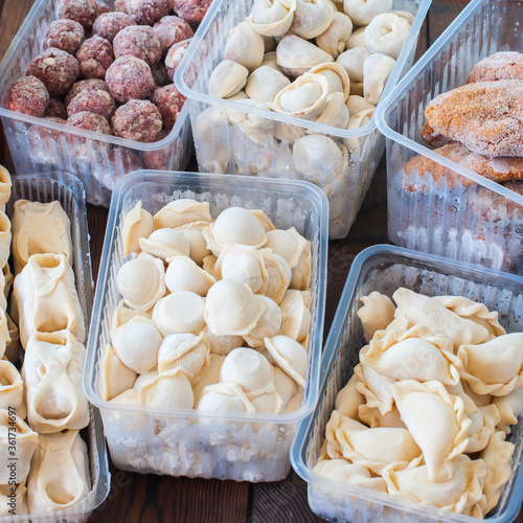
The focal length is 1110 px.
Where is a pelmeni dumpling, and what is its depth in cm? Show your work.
Pixel: (442, 490)
Edge pixels: (385, 481), (481, 489)
Size in the image = √((481 − 385)² + (489 − 481)²) = 96 px
True size ≈ 5.1 cm
Depth = focal length × true size ÷ size in the image = 1110 × 5.1 ÷ 96 = 59.0 cm
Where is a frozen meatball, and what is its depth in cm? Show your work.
Pixel: (54, 70)
Edge pixels: (32, 59), (73, 81)
Size in the image = √((73 − 32)² + (81 − 59)²) = 47 px
True size ≈ 3.2 cm
Depth = focal length × true size ÷ size in the image = 1110 × 3.2 ÷ 47 = 75.6 cm
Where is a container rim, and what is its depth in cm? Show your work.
Pixel: (104, 281)
Edge pixels: (154, 413), (258, 177)
Size in the image = √((258 − 154)² + (413 − 177)²) = 258 px
True size ≈ 16.3 cm
Depth = focal length × true size ÷ size in the image = 1110 × 16.3 ÷ 258 = 70.1 cm
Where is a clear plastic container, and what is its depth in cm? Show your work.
Pixel: (190, 426)
Edge pixels: (190, 476), (226, 177)
Size in the image = √((226 − 190)² + (476 − 177)²) = 301 px
True size ≈ 17.1 cm
Depth = focal length × true size ÷ size in the image = 1110 × 17.1 ÷ 301 = 63.1 cm
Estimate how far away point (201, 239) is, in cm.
68.7
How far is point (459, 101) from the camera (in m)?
0.68
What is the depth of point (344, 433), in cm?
61.8
